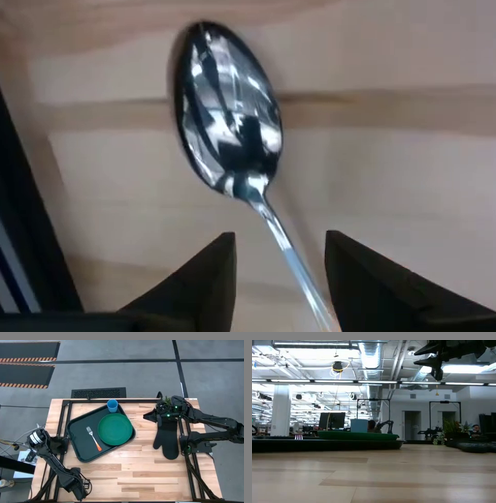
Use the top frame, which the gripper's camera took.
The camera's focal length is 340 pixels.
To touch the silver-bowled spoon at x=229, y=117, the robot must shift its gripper 0.016m to the left, 0.040m up and 0.013m forward.
